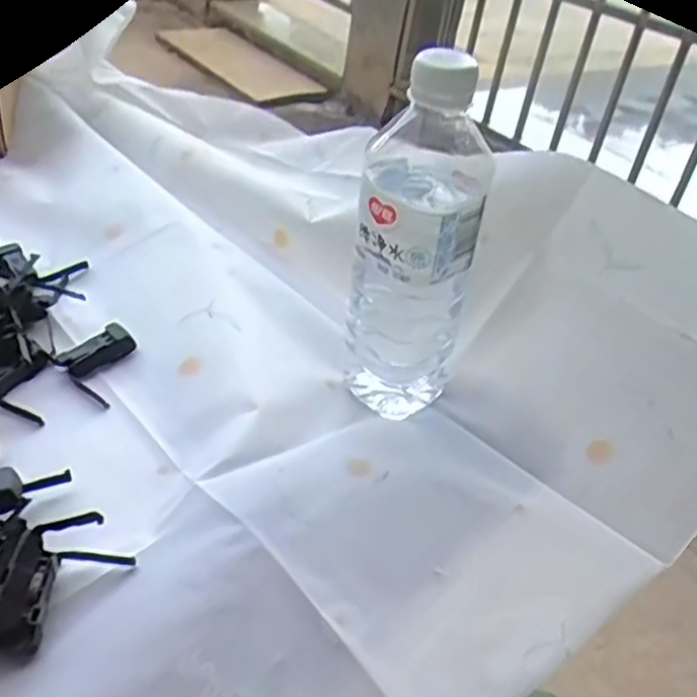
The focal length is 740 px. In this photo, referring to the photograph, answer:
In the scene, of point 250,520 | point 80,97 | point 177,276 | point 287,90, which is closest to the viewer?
point 250,520

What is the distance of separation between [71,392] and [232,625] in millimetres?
202

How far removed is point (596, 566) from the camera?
36.6cm

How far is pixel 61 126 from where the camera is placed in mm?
719

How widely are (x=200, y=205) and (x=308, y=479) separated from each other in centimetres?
31.8

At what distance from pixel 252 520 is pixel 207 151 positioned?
41.8 centimetres

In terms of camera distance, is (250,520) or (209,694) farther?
(250,520)

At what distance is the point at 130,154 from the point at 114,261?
0.571 feet

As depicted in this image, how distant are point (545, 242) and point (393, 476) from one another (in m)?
0.199

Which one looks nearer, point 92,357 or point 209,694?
point 209,694

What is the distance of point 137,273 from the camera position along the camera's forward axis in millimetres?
533

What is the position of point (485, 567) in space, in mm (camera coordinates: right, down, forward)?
(66, 105, 357)

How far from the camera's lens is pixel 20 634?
319mm

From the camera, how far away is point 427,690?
0.305 metres

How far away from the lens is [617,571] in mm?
367

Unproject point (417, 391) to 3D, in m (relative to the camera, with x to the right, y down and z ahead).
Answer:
(0.046, 0.028, 0.489)

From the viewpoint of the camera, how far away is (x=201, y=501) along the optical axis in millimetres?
378

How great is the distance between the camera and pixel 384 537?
0.363m

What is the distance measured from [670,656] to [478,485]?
2.362ft

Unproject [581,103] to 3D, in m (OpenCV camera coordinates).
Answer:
(0.727, -0.766, 2.330)

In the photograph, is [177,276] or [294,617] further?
[177,276]

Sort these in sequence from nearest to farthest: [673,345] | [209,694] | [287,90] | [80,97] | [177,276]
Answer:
1. [209,694]
2. [673,345]
3. [177,276]
4. [80,97]
5. [287,90]

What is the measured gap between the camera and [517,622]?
33.5 centimetres
